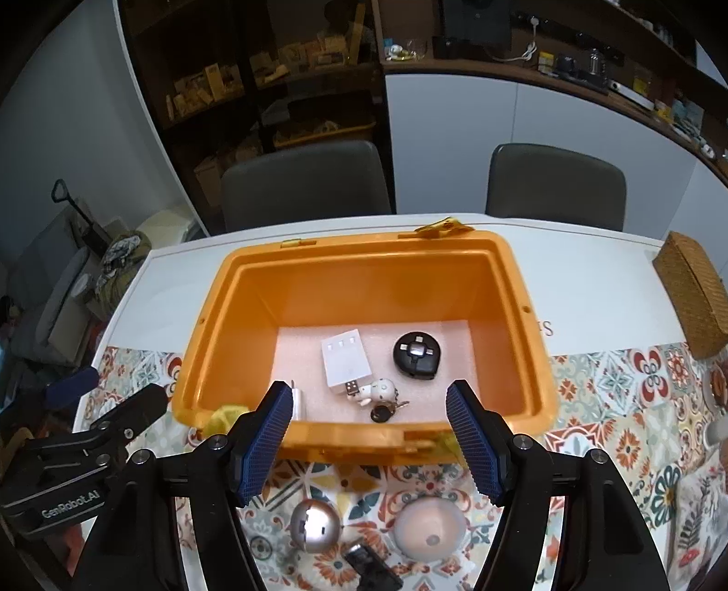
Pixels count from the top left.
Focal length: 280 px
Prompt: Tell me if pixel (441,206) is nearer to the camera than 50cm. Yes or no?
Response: No

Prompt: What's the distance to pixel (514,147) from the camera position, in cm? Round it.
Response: 43cm

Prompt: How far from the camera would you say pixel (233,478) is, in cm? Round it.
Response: 6cm

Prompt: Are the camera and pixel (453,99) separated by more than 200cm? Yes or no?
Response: No

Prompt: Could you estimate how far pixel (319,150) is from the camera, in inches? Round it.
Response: 21in

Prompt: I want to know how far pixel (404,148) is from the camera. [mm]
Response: 781mm

